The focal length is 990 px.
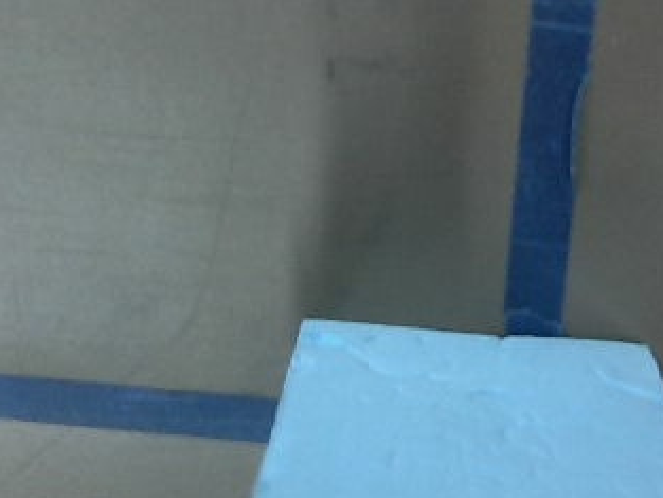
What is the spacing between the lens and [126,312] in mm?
182

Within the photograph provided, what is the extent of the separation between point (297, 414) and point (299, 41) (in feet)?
0.195

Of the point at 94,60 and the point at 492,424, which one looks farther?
the point at 94,60

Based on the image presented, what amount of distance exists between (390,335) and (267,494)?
44 millimetres

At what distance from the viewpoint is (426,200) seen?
0.547 feet

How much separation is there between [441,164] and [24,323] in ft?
0.273

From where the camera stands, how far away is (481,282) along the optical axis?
0.563 ft

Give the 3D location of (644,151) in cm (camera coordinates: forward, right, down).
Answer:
(15.9, 5.1, -1.6)

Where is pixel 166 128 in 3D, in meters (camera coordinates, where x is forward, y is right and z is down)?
(0.167, -0.028, -0.021)

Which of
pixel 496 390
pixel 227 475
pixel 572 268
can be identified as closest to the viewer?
pixel 496 390

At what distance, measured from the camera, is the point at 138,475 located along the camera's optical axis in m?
0.196

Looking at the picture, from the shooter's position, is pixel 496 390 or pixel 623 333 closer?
pixel 496 390

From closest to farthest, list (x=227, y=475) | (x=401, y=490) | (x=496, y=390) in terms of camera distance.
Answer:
(x=401, y=490), (x=496, y=390), (x=227, y=475)

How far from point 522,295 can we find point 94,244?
3.00 inches

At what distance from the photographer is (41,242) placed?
7.03 inches

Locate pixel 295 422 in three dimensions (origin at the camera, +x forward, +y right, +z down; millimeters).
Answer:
(140, -5, 24)

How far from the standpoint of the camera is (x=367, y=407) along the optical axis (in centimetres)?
14.4

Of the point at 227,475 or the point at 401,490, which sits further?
the point at 227,475

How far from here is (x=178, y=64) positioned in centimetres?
16.2

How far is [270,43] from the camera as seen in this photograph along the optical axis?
0.159 meters

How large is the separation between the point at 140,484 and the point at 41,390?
2.7 centimetres

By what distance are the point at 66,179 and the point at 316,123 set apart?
0.150 ft

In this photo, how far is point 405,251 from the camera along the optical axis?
6.73 inches
